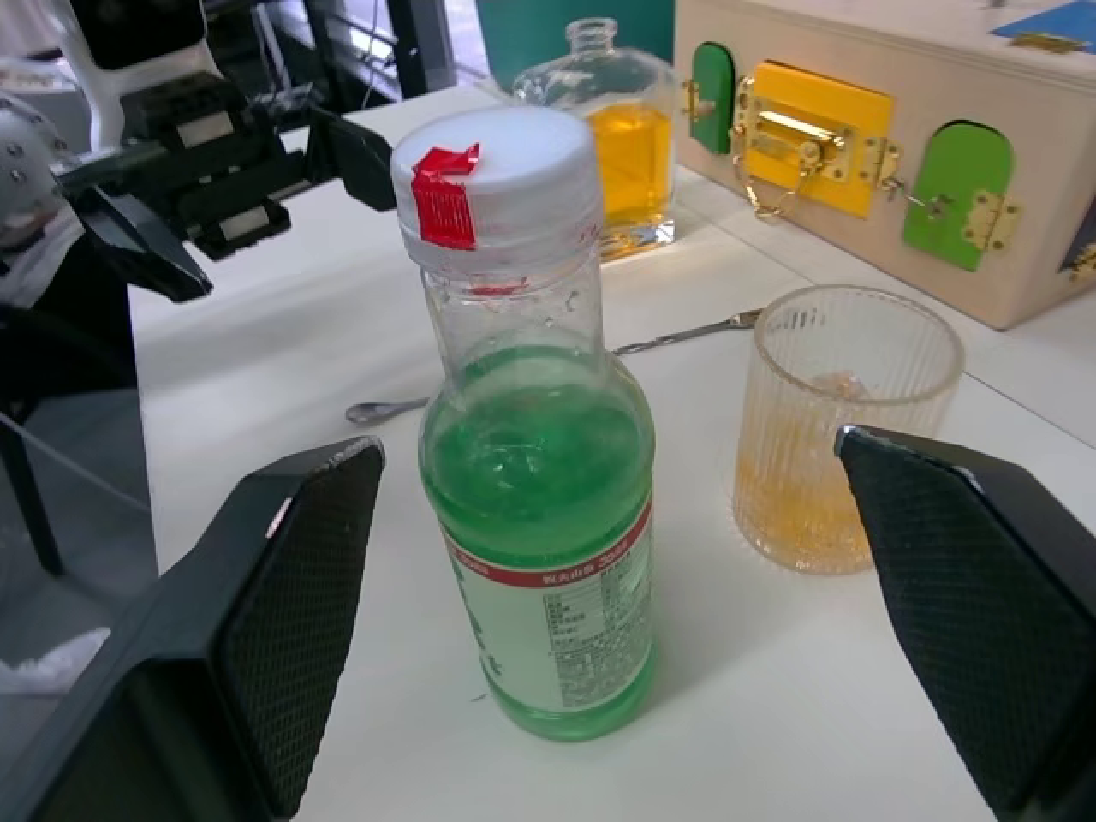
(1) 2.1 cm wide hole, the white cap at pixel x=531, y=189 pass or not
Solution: no
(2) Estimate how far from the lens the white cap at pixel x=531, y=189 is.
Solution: It's 11.3 cm away.
